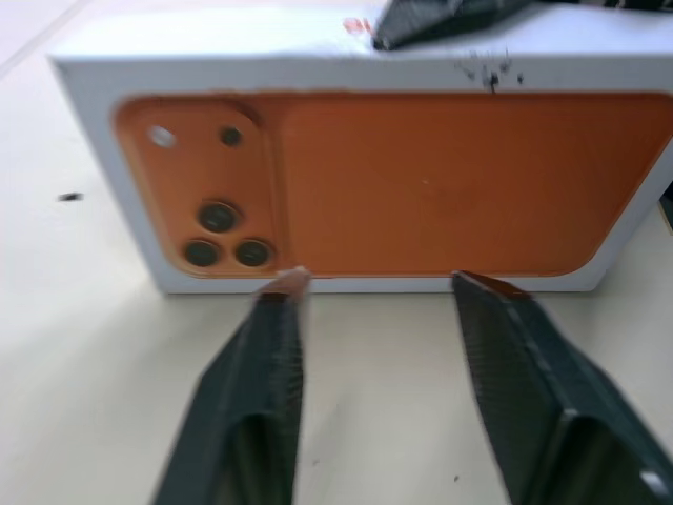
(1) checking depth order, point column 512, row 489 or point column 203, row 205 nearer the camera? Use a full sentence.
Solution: Of point column 512, row 489 and point column 203, row 205, the lower depth value goes to point column 512, row 489.
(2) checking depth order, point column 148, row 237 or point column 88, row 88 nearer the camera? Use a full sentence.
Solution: Of point column 148, row 237 and point column 88, row 88, the lower depth value goes to point column 88, row 88.
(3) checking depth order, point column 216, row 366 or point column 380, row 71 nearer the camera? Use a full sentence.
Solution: Of point column 216, row 366 and point column 380, row 71, the lower depth value goes to point column 216, row 366.
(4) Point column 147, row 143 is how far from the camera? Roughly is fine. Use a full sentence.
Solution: Along the camera's viewing axis, point column 147, row 143 is 5 inches out.
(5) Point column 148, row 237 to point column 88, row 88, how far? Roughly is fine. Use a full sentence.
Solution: The estimated distance from point column 88, row 88 to point column 148, row 237 is 2 inches.
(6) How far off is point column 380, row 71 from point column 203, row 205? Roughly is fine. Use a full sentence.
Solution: The distance of point column 203, row 205 from point column 380, row 71 is about 3 inches.
